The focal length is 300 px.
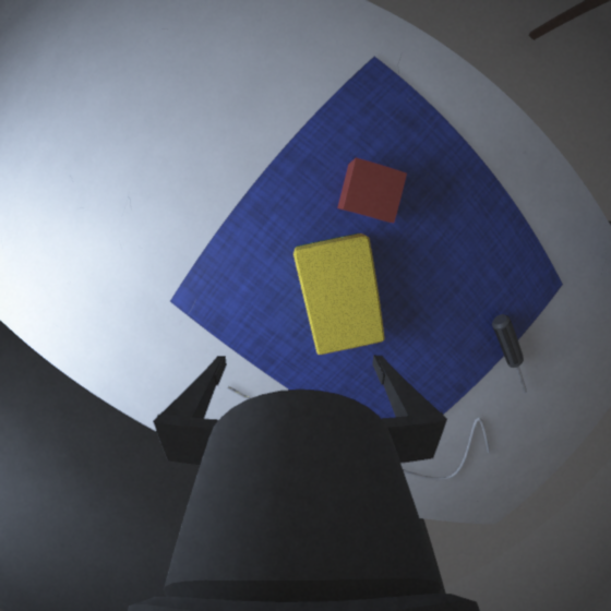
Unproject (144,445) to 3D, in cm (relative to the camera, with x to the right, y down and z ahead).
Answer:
(-34.3, 29.8, 52.1)

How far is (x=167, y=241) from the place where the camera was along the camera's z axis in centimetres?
27.1

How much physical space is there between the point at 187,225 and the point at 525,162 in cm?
36.5

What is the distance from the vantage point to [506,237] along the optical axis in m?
0.264

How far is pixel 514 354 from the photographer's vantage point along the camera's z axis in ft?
0.932

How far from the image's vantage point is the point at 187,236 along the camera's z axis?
269 millimetres

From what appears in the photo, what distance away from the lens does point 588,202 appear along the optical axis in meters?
0.244

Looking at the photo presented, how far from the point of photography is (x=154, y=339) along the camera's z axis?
30.7 cm

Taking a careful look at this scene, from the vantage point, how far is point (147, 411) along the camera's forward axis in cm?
34.3

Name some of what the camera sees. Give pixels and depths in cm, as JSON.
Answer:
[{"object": "cube", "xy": [372, 190], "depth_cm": 21.5}, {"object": "screwdriver", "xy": [508, 344], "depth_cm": 28.1}, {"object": "sponge", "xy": [340, 292], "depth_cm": 25.3}]

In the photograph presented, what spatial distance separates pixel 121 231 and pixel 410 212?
29.3 cm

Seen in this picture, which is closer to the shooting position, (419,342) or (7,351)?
(419,342)

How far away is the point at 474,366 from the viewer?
316mm

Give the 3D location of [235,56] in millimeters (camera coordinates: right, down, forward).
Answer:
(-67, -238, 209)

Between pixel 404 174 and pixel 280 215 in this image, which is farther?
pixel 280 215

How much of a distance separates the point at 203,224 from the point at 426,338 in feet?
0.844

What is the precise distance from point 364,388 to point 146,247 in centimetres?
28.2
